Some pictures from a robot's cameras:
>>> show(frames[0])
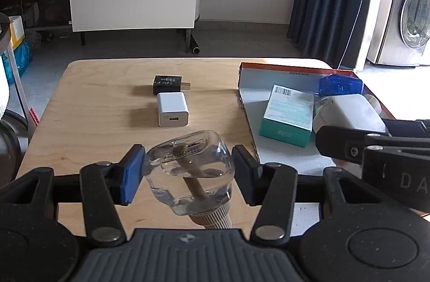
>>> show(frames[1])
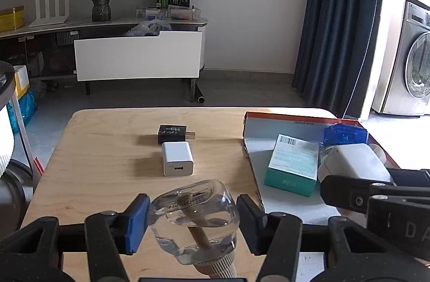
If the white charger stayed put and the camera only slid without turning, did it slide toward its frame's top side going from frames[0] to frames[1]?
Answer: yes
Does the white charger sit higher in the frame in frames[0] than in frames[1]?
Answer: yes
